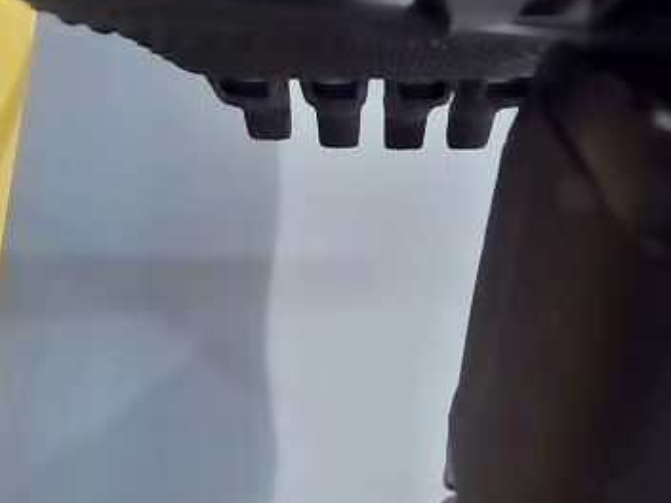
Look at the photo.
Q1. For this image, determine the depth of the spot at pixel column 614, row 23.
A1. 4.7 cm

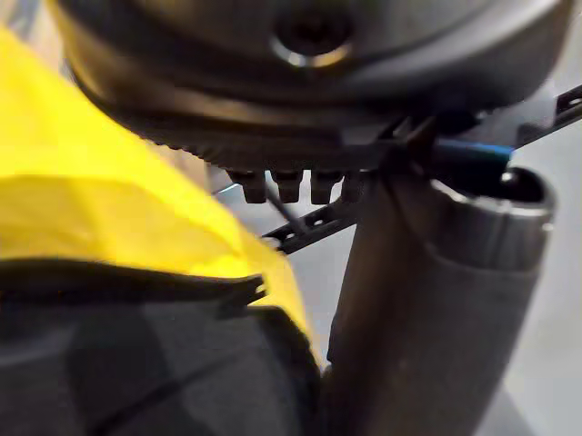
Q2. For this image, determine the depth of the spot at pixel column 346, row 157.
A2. 6.5 cm

